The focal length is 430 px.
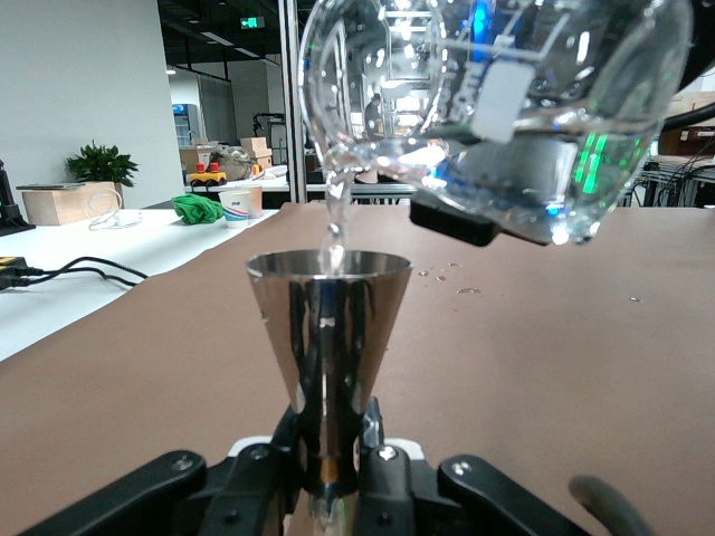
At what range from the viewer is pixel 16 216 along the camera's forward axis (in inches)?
43.33

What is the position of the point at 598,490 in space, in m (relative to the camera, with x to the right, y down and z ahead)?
(0.143, 0.131, 0.258)

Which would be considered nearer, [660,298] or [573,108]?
[573,108]

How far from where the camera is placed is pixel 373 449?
122mm

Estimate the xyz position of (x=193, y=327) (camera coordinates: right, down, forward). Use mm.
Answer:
(-191, 63, 493)

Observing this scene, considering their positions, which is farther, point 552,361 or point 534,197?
point 552,361

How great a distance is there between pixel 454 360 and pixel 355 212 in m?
0.823

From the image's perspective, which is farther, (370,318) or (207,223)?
(207,223)

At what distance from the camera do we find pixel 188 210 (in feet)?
3.668

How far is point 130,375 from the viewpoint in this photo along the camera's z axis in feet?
1.293

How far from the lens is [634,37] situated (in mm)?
121

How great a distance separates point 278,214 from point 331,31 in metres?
1.078

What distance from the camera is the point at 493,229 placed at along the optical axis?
0.186 meters

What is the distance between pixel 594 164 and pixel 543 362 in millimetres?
308

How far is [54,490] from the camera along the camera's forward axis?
10.50 inches

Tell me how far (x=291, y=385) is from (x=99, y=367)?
1.238 feet

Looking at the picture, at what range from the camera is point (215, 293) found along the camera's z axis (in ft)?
1.976

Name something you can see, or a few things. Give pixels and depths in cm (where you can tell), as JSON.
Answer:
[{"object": "clear glass beaker", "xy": [502, 101]}, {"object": "steel double-cone jigger", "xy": [325, 335], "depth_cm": 10.3}]
